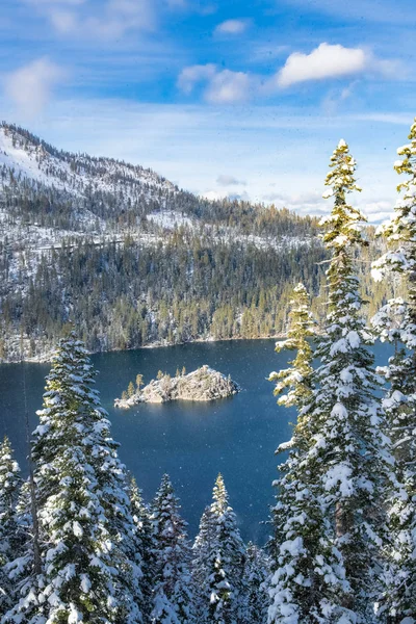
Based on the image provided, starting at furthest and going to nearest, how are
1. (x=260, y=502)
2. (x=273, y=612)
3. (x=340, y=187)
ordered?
1. (x=260, y=502)
2. (x=340, y=187)
3. (x=273, y=612)

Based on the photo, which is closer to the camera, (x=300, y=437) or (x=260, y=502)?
(x=300, y=437)

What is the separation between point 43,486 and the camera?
1861 centimetres

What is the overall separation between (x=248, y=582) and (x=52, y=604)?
21.8 metres

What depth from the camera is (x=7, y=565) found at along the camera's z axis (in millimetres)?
17391

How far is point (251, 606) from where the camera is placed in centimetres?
3341

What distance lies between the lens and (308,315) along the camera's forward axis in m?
22.1

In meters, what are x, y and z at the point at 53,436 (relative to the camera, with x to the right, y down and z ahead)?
(-5.97, 4.80, 18.17)

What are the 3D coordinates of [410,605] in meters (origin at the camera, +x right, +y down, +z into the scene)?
(5.55, 8.06, 12.90)

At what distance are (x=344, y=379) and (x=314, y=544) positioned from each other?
4.92 meters

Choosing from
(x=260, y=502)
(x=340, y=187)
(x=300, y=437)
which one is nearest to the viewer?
(x=340, y=187)

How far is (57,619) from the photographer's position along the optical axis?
16.4 metres

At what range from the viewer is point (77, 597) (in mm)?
16953

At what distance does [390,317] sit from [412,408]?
3.10 metres

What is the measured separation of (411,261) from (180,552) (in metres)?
20.7

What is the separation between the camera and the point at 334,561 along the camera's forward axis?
42.9 ft

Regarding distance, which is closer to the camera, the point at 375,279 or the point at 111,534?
the point at 375,279

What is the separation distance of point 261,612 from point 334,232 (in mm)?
29882

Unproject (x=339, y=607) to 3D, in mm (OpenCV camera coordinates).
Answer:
(3675, 8266, 13133)

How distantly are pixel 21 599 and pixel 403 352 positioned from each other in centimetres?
1594

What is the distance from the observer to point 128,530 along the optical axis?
68.6 ft

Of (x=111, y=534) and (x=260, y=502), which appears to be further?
(x=260, y=502)

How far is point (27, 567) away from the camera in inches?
727
